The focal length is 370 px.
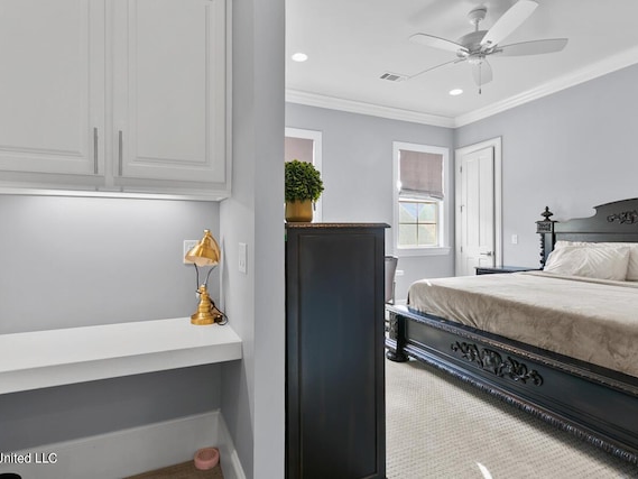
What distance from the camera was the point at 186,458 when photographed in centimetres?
197

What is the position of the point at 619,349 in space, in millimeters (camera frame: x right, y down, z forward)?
(1514, 553, 1879)

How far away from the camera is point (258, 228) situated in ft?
4.63

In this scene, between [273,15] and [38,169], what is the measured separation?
3.51ft

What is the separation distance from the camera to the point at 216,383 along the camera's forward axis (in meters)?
2.07

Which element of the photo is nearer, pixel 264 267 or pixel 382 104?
pixel 264 267

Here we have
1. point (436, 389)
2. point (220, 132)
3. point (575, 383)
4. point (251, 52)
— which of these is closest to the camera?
point (251, 52)

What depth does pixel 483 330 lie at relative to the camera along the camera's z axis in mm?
2672

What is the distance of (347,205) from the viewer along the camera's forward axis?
5117mm

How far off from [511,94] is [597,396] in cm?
408

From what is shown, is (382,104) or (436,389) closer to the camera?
(436,389)

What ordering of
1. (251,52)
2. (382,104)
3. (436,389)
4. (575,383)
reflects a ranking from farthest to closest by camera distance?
1. (382,104)
2. (436,389)
3. (575,383)
4. (251,52)

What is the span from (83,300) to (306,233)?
1.16 m

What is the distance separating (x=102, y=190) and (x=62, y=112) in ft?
1.06

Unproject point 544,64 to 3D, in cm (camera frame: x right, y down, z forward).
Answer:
(239, -186, 396)

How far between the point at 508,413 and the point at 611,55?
145 inches

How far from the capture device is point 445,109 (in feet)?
17.8

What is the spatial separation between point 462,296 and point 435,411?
2.83 ft

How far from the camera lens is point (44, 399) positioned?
173 centimetres

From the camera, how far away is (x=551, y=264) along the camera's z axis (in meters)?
3.93

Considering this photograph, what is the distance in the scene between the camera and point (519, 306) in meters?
2.44

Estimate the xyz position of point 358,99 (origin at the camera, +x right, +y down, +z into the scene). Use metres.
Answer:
(0.53, -1.88, 5.01)

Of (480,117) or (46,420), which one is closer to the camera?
(46,420)
